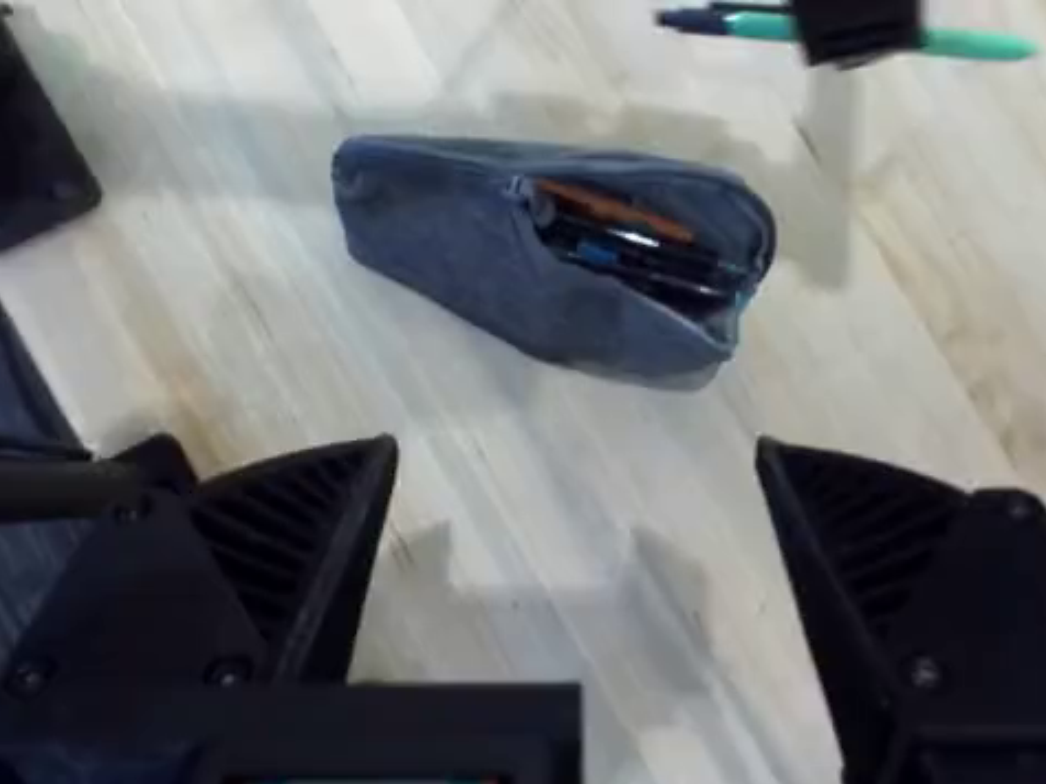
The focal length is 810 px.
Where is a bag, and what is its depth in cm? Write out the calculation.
Location: (514, 278)
Edges: (336, 208), (755, 291)
Span in pixels = sqrt((755 - 336)**2 + (291 - 208)**2) = 427 px
Actual span ~ 22.8 cm
Distance = focal length * actual span / span in pixels = 810 * 22.8 / 427 = 43.3 cm
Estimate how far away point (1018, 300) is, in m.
0.507
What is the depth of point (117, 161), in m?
0.445
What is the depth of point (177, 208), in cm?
44.5
